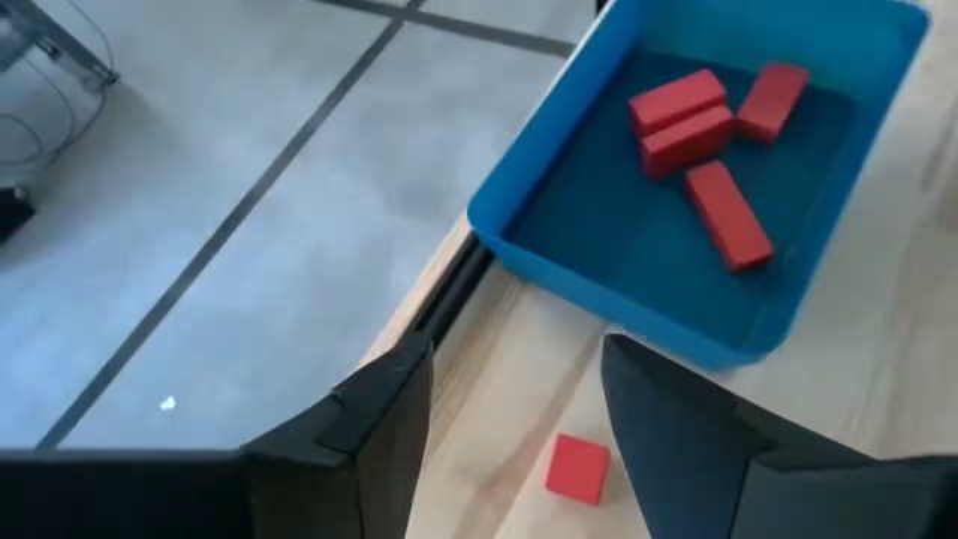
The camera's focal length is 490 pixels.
Q: If you cut the photo vertically between the red cube at column 580, row 457 and the red oblong block at column 740, row 238, would the red oblong block at column 740, row 238 be on the left-hand piece?
A: no
Q: Nudging the red oblong block at column 740, row 238 so it sits nearer the image's vertical centre line means moving it which way, right or left?
A: left
Q: Sweeping your gaze up the frame from its lower edge, which would you notice first, the red oblong block at column 740, row 238 or the red cube at column 580, row 457?
A: the red cube
